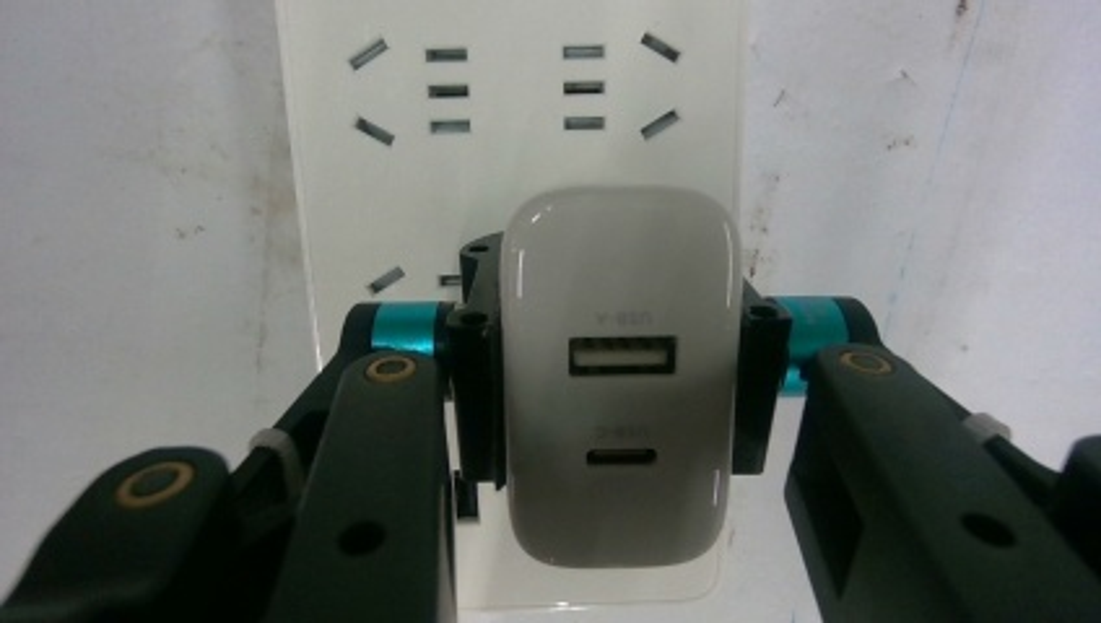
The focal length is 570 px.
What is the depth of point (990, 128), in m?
0.136
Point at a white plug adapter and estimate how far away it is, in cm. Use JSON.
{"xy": [621, 273], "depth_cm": 8.2}
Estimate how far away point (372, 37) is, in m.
0.103
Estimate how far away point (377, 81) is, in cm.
10.5
